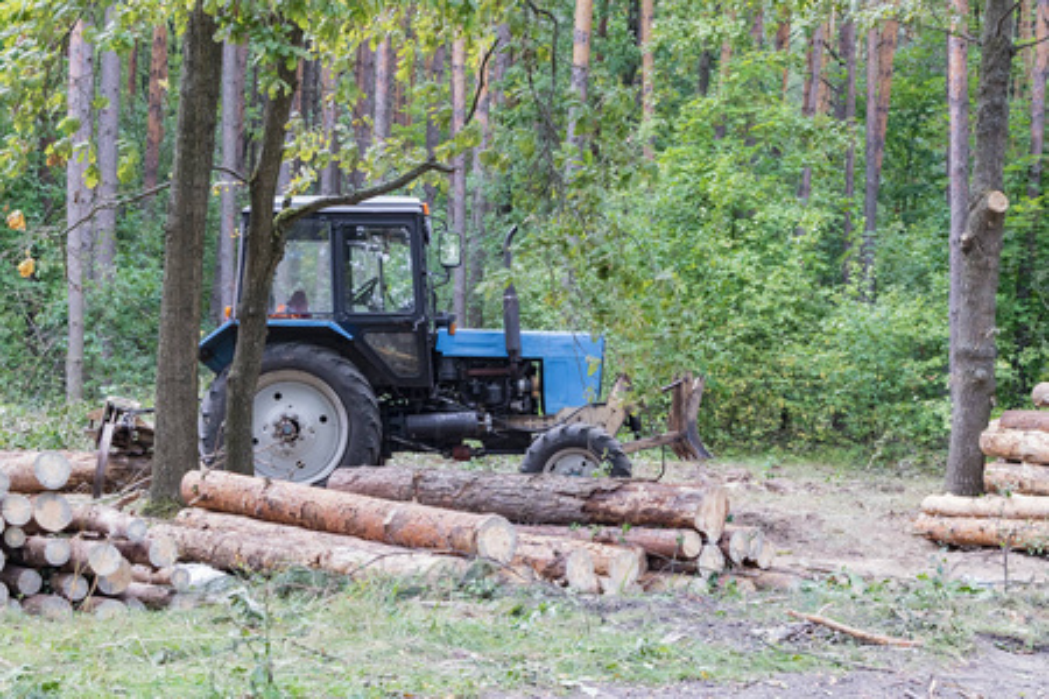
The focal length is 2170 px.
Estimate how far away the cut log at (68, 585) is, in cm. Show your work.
Endpoints: (48, 585), (89, 585)
True span ≈ 22.0 cm
Span in the image = 89 - 48 = 41 px
Depth = focal length * true span / span in the image = 2170 * 22.0 / 41 = 1164.4 cm
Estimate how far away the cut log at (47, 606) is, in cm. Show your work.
Endpoints: (21, 605), (73, 609)
True span ≈ 26.9 cm
Span in the image = sqrt((73 - 21)^2 + (609 - 605)^2) = 52 px
Depth = focal length * true span / span in the image = 2170 * 26.9 / 52 = 1122.6 cm
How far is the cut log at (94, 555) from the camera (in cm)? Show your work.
Endpoints: (70, 554), (123, 561)
True span ≈ 27.8 cm
Span in the image = sqrt((123 - 70)^2 + (561 - 554)^2) = 53 px
Depth = focal length * true span / span in the image = 2170 * 27.8 / 53 = 1138.2 cm
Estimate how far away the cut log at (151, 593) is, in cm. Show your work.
Endpoints: (127, 586), (170, 603)
True span ≈ 24.4 cm
Span in the image = sqrt((170 - 127)^2 + (603 - 586)^2) = 46 px
Depth = focal length * true span / span in the image = 2170 * 24.4 / 46 = 1151.0 cm
